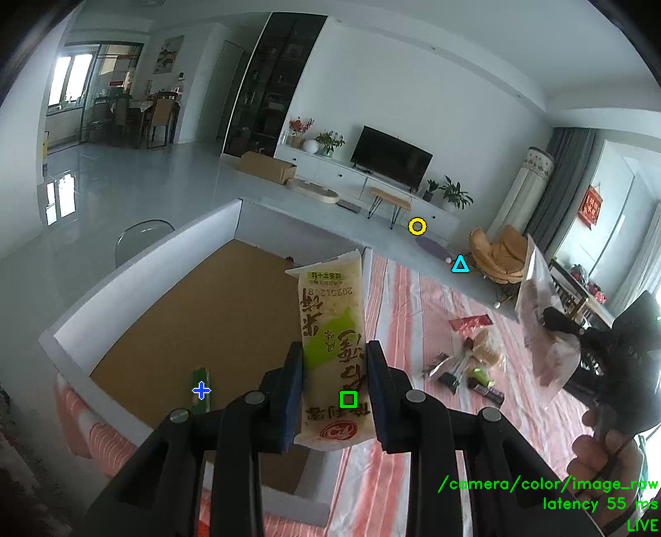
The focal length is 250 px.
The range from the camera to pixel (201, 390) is twenty-four centimetres.
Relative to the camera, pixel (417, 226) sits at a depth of two hundred eighty-four centimetres.
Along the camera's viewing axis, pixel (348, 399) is eleven centimetres out.
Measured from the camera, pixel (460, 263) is two hundred forty-five centimetres away.
